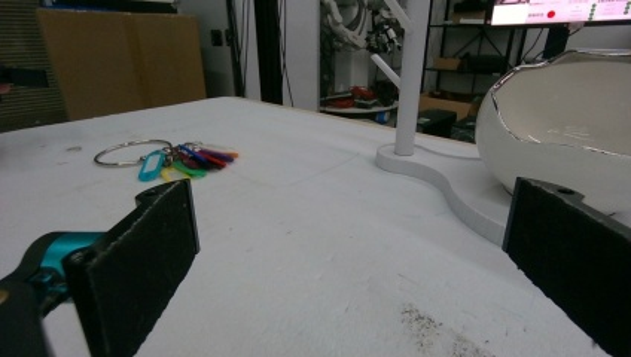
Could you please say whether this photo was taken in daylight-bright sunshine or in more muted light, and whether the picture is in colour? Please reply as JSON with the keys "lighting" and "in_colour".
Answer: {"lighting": "muted", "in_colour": true}
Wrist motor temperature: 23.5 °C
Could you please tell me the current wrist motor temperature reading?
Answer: The wrist motor temperature reads 23.5 °C.
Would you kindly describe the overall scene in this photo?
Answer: The view looks across a white tabletop, with two dark gripper jaws in the foreground. A metal ring with colourful tags lies on the left, and a shiny-rimmed white bowl sits on the right beside a white stand. Behind the table are a large cardboard box, shelving and part of a lit screen.
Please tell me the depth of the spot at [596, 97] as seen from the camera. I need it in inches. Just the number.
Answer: 10.1
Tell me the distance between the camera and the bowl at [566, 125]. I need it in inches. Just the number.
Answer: 10.6
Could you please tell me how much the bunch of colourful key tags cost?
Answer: Sorry, the photo can't show that.
